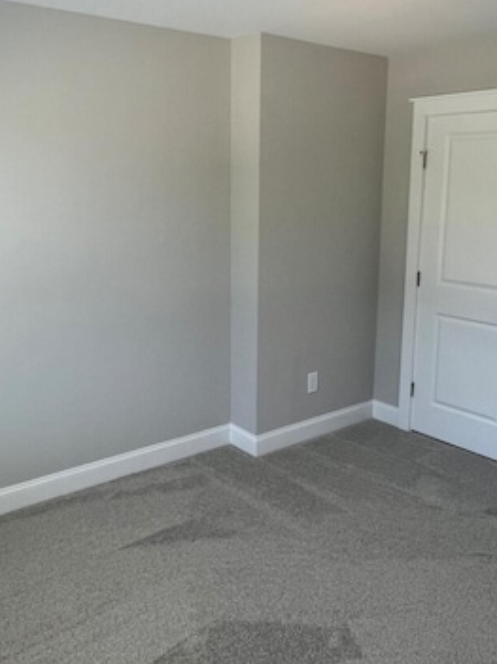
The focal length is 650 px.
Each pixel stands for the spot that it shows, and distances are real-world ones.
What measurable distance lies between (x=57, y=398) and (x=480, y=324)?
2.38m

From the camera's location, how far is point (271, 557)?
9.39ft

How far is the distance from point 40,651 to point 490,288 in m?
2.85

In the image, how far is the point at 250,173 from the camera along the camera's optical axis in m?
3.57

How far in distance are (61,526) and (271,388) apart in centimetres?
139

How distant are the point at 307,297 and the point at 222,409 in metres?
0.85

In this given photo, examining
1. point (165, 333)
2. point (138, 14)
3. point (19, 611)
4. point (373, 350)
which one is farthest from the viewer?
point (373, 350)

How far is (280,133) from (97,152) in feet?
3.37

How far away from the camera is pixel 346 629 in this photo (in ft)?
7.99

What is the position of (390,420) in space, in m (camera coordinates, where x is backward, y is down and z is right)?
(-4.38, 0.57, 0.94)

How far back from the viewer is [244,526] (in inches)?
122

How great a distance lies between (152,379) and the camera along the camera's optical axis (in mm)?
3622

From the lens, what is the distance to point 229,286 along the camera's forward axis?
3831mm

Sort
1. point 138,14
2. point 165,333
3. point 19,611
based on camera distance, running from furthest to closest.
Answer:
point 165,333 → point 138,14 → point 19,611

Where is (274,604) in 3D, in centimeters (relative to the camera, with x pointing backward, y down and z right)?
(-256, 103, 10)

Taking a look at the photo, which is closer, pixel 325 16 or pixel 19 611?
pixel 19 611

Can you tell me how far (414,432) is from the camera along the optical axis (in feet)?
13.8

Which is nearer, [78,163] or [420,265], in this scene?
[78,163]

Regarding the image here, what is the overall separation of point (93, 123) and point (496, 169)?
7.10ft

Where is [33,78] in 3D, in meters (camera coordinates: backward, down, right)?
(-2.90, -1.17, -0.98)

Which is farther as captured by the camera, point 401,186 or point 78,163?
point 401,186

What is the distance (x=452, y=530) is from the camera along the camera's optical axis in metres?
3.09

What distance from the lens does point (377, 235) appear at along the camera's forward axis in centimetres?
421
